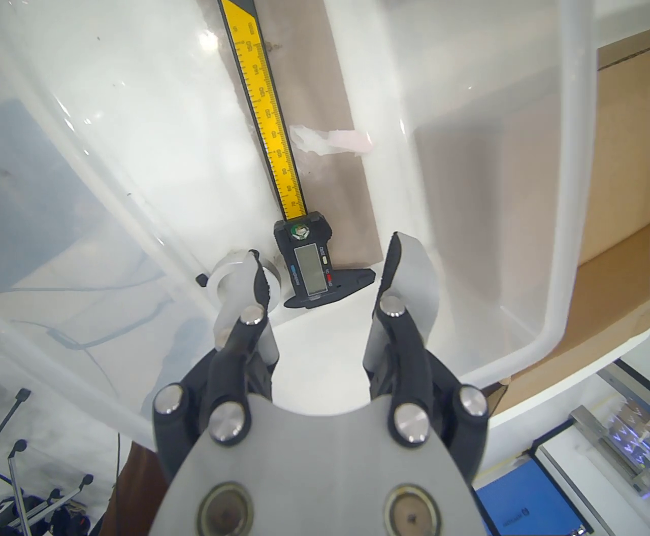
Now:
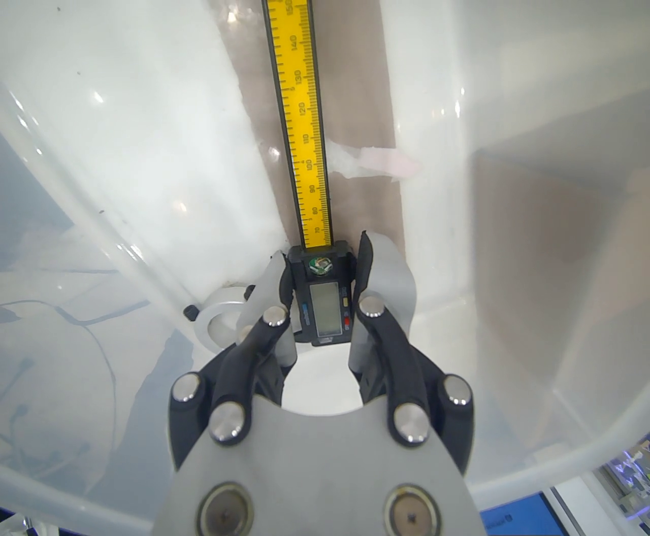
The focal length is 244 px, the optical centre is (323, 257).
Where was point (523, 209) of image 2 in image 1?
[450, 163]
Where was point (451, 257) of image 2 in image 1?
[412, 218]
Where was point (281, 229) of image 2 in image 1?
[272, 200]
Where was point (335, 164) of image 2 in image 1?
[310, 145]
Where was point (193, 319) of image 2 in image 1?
[204, 285]
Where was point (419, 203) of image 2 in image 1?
[379, 173]
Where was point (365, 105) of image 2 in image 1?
[328, 99]
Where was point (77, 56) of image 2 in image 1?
[111, 73]
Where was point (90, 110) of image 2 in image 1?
[121, 113]
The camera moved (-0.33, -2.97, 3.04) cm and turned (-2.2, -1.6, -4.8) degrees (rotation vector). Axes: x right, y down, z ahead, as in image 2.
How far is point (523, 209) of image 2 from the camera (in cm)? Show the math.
Match in image 1: (450, 163)
Lens distortion: too large to triangulate
Estimated depth ≈ 9.1 cm
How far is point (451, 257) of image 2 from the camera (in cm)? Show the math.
Match in image 1: (412, 218)
Lens distortion: small
With the camera's turn undone = (412, 218) rotated by (2.2, 1.6, 4.8) degrees = (424, 216)
Shift in y = 216 − 257 = -41 px
Pixels from centre = 216 − 257 = -41 px
Depth = (focal length × move down − pixels from centre × move ahead) ÷ shift = (244 × (-2.97) − (-41) × 3.04) ÷ (-41) = (-724.68 − (-124.64)) ÷ (-41) = -600.04 ÷ (-41) = 14.6 cm
